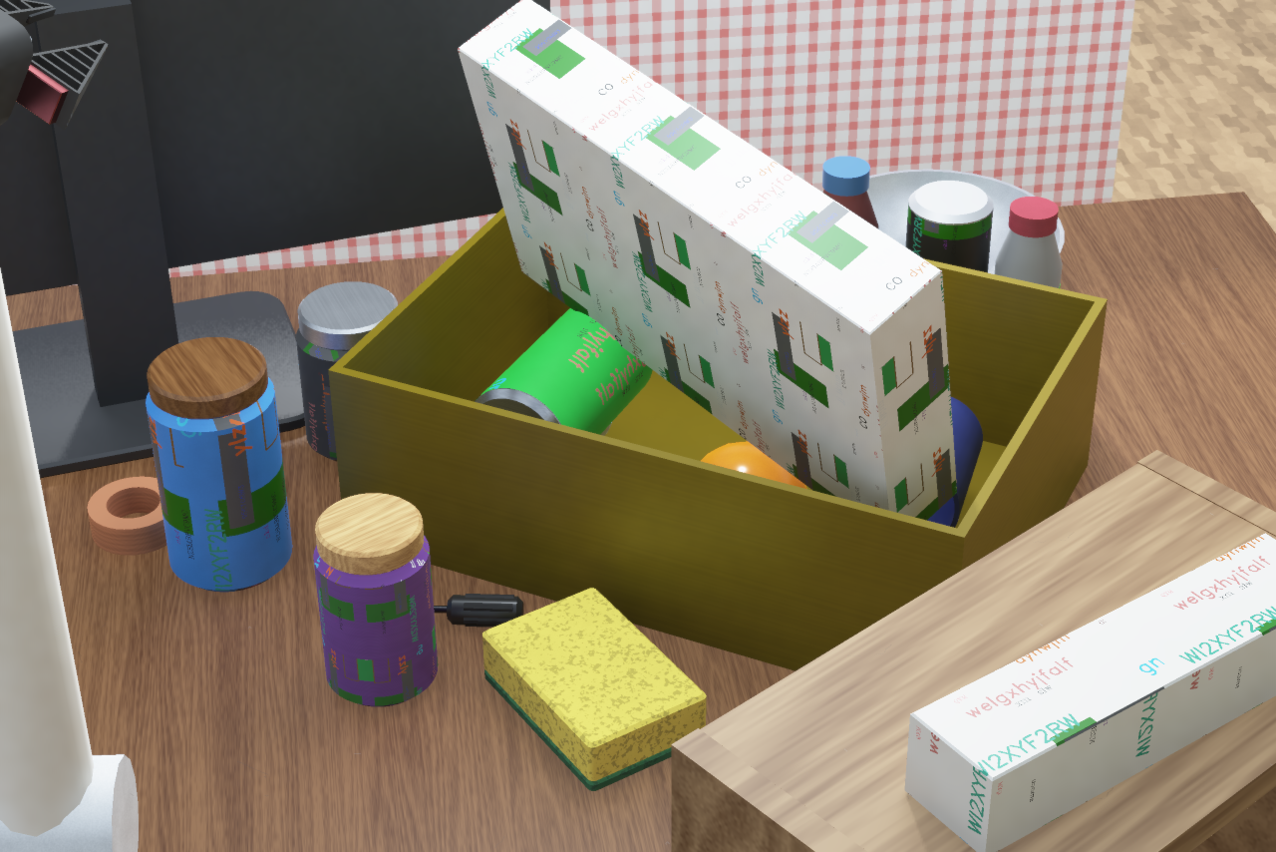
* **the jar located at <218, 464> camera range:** 1.31 meters
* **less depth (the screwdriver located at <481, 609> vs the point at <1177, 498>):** The point at <1177, 498>
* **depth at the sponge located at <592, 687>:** 1.24 meters
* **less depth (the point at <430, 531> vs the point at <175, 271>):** The point at <430, 531>
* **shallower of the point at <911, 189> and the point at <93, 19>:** The point at <93, 19>
